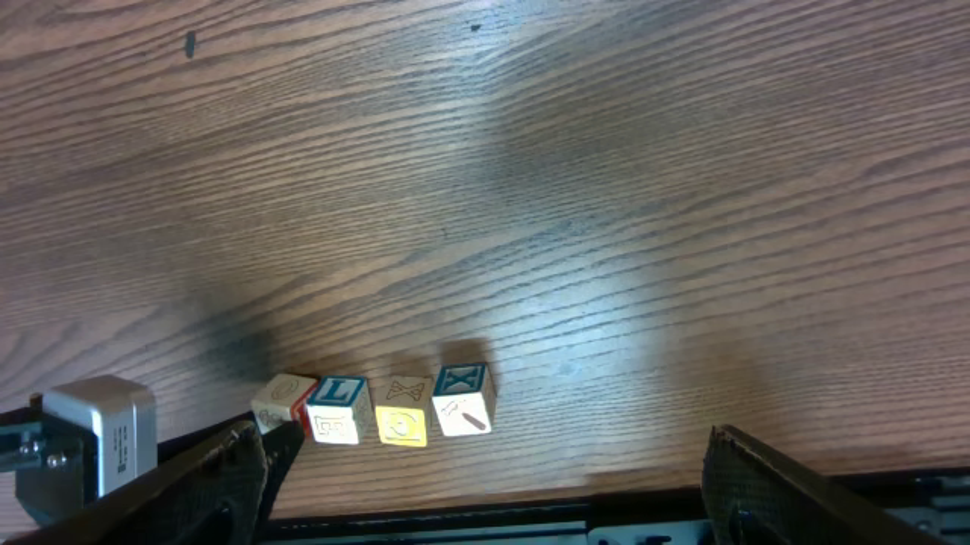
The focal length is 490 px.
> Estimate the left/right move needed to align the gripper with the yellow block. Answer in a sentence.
Seen from the wrist camera, the yellow block is offset from the fingertips by 48 mm to the left.
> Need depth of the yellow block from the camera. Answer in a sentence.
The yellow block is at a depth of 296 mm.
